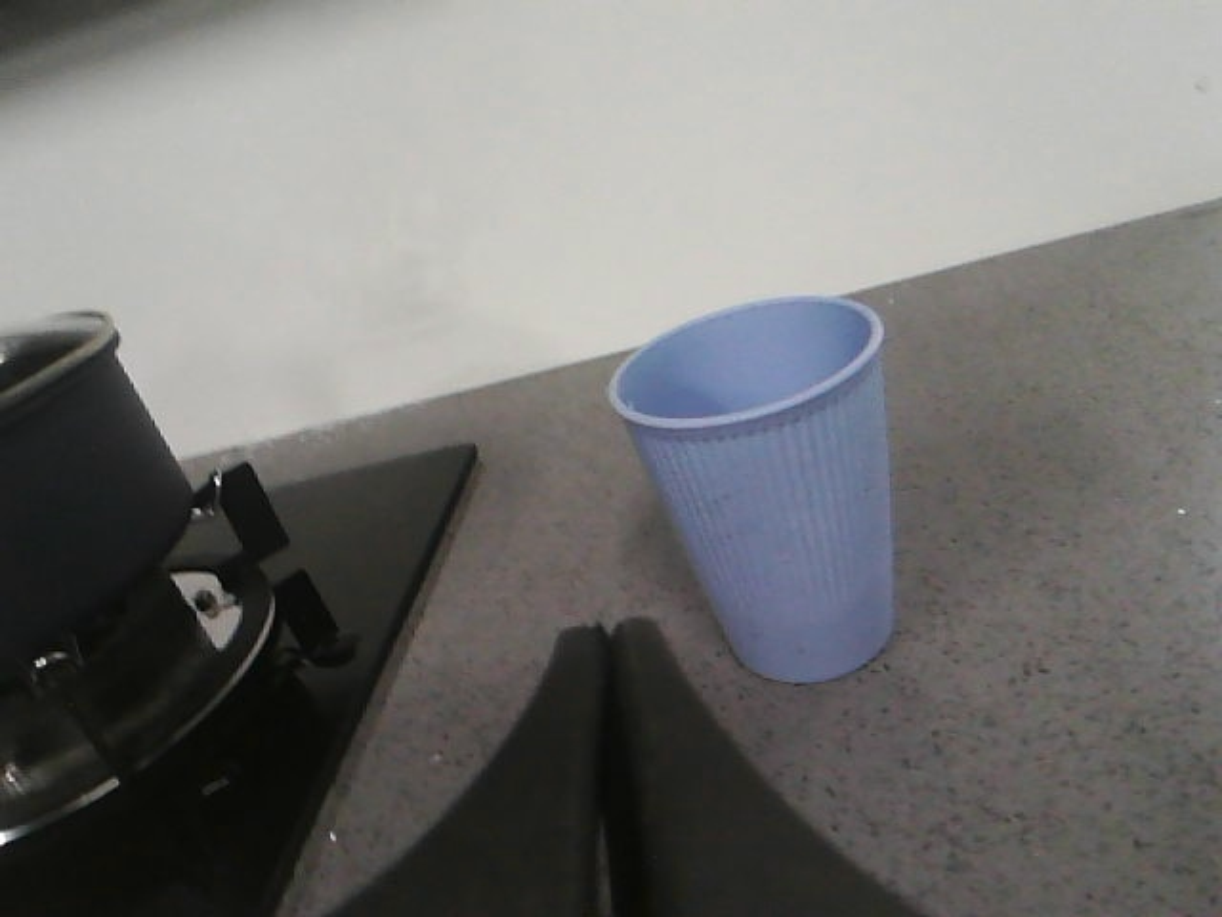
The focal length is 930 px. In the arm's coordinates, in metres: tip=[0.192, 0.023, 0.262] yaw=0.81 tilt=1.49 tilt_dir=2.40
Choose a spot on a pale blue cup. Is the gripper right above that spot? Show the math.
Pale blue cup: at (774, 488)
Going straight down, the gripper lands: below the image
Error right in the image ~ 0.029 m
Error up in the image ~ 0.129 m
Image right, in the arm's axes = (cos(yaw), sin(yaw)) = (cos(0.81), sin(0.81)) = (0.689, 0.724)
Image up, in the arm's axes = (-sin(yaw), cos(yaw)) = (-0.724, 0.689)
Move = error right * image right + error up * image up = 0.029 * (0.689, 0.724) + 0.129 * (-0.724, 0.689) = (-0.073, 0.110) m
Target = tip + move = (0.192, 0.023) + (-0.073, 0.110) = (0.119, 0.133) m
Distance to move = sqrt((-0.073)**2 + 0.110**2) = 0.132 m
Lined up (within 0.02 m)? 0.132 >= 0.02, so no
